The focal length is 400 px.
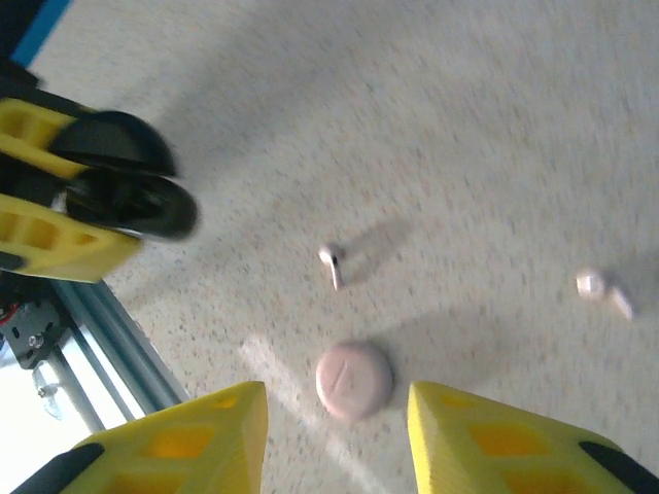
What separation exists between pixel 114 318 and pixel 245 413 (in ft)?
1.165

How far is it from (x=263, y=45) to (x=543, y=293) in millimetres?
311

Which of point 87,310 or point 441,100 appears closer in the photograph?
point 441,100

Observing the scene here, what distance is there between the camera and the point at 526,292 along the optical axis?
239mm

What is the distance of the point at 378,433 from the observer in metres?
0.256

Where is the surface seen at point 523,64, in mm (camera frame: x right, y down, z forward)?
(129, -125, 267)

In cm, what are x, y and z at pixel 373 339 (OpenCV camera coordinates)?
(2.8, 5.9, 27.0)

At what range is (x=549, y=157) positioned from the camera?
0.816 feet

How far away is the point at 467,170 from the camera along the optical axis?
26.7 cm

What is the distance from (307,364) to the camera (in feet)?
0.933

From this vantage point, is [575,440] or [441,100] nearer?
[575,440]

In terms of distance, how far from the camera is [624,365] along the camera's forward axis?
21.3cm

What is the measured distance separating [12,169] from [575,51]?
12.65 inches

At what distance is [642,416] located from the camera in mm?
206

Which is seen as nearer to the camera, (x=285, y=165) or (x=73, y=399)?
(x=285, y=165)

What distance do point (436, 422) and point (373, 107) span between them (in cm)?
27.4

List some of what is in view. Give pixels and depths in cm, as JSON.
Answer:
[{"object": "round pink case", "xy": [353, 380], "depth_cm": 24.8}]

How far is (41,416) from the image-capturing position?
15.00 inches
